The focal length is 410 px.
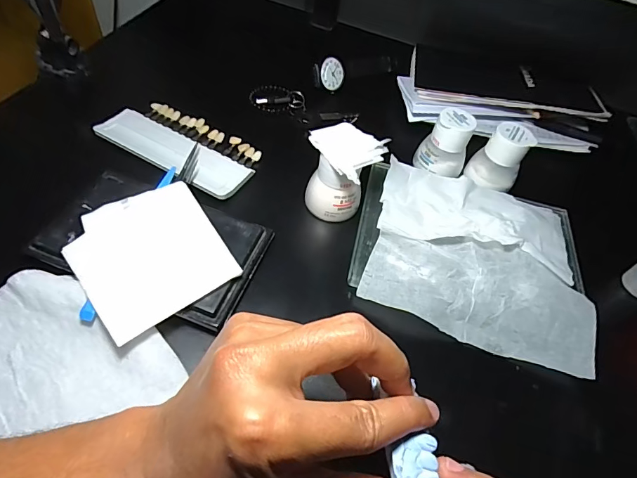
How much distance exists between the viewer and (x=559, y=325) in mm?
318

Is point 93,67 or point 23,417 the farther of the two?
point 93,67

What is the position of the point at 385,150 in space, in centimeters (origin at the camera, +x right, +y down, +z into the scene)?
(5.6, -7.4, 34.3)

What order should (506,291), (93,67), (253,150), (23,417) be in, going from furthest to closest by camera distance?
(93,67) → (253,150) → (506,291) → (23,417)

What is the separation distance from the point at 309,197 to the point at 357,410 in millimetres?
231

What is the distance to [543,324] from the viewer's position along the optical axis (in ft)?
1.047

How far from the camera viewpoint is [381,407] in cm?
17.2

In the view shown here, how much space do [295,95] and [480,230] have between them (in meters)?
0.245

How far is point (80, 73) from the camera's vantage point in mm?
440

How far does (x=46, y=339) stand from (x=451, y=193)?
34.0 cm

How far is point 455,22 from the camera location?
56.0 centimetres

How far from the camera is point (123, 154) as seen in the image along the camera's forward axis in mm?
373

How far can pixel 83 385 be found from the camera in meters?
0.259

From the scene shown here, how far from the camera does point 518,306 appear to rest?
1.059 ft

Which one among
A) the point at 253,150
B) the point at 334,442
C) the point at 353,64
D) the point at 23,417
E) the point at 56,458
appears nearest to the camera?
the point at 334,442

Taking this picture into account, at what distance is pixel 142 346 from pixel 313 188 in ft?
0.606

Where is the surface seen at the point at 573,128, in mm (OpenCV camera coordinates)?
(291, -126, 469)

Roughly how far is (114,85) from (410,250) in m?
0.403

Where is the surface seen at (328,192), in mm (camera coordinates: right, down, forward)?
(8, -39, 351)

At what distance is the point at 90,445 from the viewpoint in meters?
0.187

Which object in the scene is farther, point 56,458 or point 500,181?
point 500,181

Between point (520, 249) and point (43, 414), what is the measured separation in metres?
0.361
